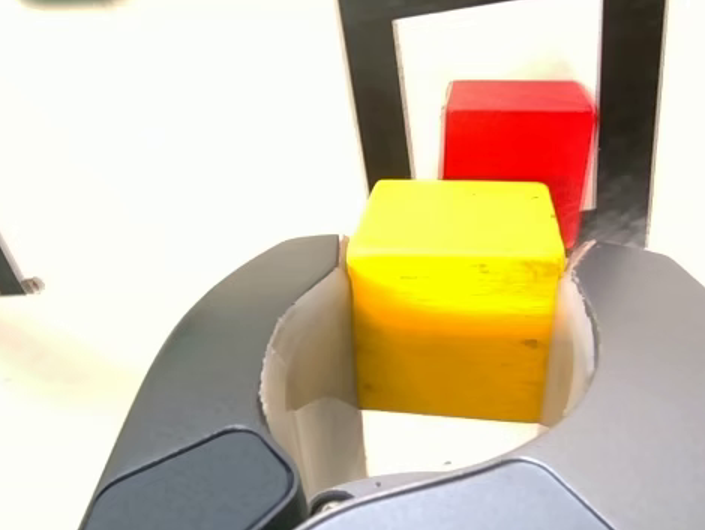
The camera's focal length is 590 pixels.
Is the camera more than 0.078 meters away from the yellow cube near (455,304)?
Answer: Yes.
Distance of the point at (18,440) from the lens? I need it in metres. Just the number.
Answer: 0.332
How far from the camera would you say the point at (638,50) is? I need it in metres. Just the number.
Answer: 0.180
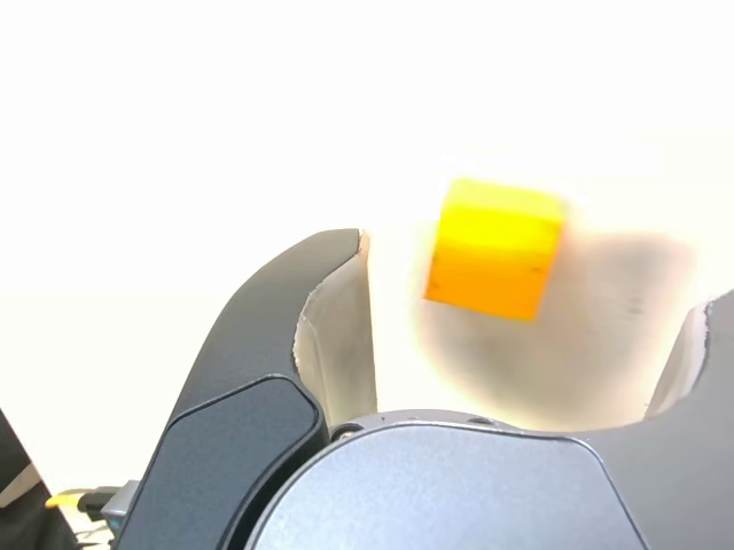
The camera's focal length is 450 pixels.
Is the camera more than 0.073 meters away from the point at (484,285)?
Answer: Yes.
Distance of the yellow cube near (496,246) from the lens? I need it in metres. Just the number.
Answer: 0.147
How far from the camera would you say the point at (450,321) is? I need it in metres. Just the number.
Answer: 0.206
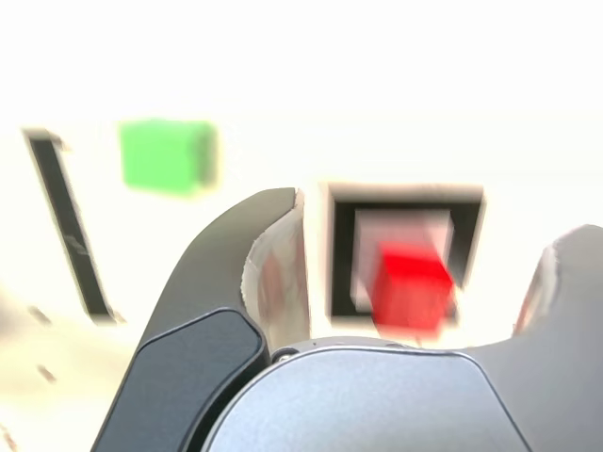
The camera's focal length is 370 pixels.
Is the camera more than 0.23 meters away from the green cube near (168,155)?
Answer: No.
Distance of the point at (363,169) from the lens? I need it in metres. Just the number.
Answer: 0.219
How far from the camera would you say the red cube near (407,287) is? I need it in metres. Just the number.
Answer: 0.217
